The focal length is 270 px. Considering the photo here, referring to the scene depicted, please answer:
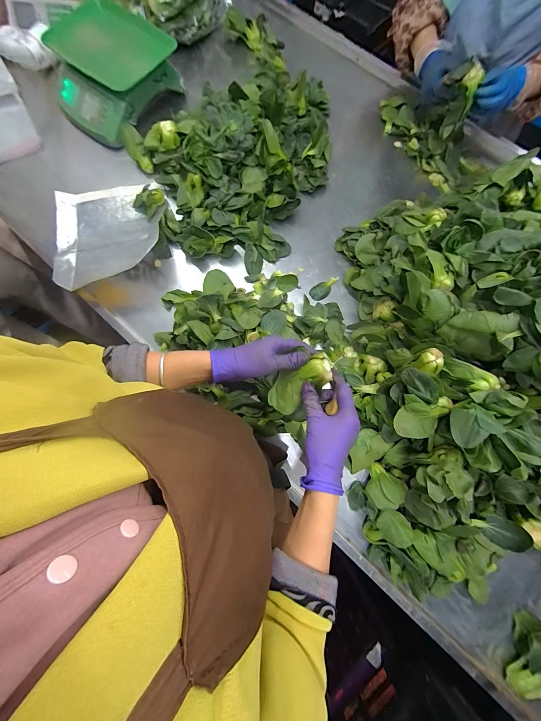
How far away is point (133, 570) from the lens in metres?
0.15

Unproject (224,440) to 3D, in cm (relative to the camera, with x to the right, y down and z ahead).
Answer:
(-4.9, 8.7, 28.8)

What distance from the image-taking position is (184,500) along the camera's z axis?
192 mm

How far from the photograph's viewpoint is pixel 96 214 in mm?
687

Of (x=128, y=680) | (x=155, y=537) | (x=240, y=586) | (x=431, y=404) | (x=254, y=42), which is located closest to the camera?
(x=128, y=680)

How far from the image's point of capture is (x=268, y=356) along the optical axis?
0.38m

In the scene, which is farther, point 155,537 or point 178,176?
point 178,176

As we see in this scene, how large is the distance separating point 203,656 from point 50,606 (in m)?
0.09

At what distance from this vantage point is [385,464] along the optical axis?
0.55 m

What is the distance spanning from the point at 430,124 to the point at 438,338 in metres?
0.73

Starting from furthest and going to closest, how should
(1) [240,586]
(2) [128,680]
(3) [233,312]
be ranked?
(3) [233,312], (1) [240,586], (2) [128,680]

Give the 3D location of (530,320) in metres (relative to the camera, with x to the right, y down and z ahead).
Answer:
(0.363, -0.056, 0.374)

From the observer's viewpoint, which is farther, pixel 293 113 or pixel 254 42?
pixel 254 42

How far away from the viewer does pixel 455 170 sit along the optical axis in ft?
2.43

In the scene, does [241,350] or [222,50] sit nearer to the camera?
[241,350]

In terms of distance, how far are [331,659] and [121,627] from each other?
1.33 meters

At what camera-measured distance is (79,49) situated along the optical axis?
0.66 meters

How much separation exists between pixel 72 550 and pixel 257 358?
0.28 m

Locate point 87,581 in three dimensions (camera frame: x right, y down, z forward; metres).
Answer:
(-0.091, 0.111, 0.133)

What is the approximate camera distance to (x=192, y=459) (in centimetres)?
22.4

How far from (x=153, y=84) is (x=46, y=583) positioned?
101.8cm

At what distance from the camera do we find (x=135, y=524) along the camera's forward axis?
178 millimetres

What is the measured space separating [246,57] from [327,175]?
1.779 ft
